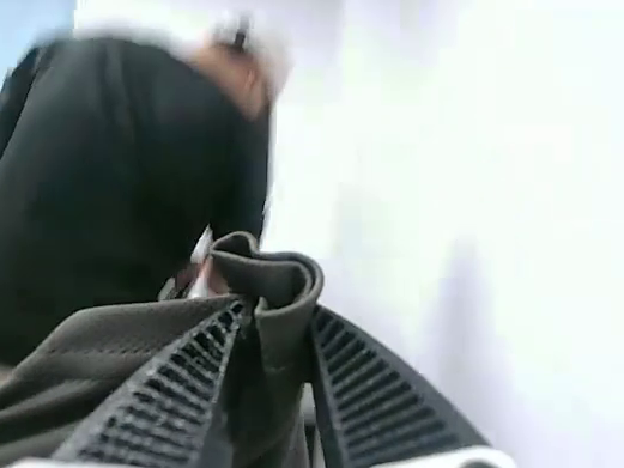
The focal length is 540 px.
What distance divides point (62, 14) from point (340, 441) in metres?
2.306

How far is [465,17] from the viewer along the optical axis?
78.7 centimetres

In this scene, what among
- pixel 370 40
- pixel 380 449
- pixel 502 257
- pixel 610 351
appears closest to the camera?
pixel 380 449

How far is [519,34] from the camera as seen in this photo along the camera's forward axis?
66.3cm

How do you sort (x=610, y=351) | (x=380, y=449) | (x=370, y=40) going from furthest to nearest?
(x=370, y=40), (x=610, y=351), (x=380, y=449)

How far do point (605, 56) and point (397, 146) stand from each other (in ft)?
1.592

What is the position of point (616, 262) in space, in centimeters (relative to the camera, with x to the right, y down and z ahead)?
(28.7, 2.7, 51.4)

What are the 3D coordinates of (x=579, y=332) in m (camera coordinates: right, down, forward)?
(0.271, 0.100, 0.558)

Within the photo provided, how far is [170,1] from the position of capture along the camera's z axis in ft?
6.354

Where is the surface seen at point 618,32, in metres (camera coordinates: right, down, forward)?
(0.294, -0.193, 0.514)

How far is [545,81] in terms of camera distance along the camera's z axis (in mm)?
614

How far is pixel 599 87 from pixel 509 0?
21.6 cm

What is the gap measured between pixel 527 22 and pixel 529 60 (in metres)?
0.050

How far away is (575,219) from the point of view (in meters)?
0.564

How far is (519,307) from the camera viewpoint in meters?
0.650

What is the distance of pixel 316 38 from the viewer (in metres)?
1.837

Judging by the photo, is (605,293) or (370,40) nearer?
(605,293)

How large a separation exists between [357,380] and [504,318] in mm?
625

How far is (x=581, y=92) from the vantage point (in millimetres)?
560

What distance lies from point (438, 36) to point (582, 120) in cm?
36.9

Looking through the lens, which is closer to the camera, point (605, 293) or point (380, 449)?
point (380, 449)

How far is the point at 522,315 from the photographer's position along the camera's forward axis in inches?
25.29
